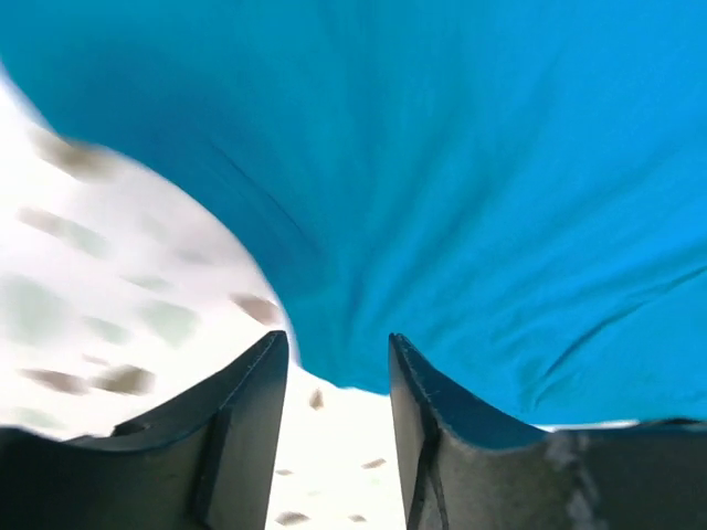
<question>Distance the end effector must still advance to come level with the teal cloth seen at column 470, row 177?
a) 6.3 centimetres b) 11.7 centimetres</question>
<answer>a</answer>
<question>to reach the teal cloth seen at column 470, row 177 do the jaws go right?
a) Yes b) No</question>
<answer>a</answer>
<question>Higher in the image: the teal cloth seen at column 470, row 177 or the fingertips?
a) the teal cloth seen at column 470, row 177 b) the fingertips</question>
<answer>a</answer>
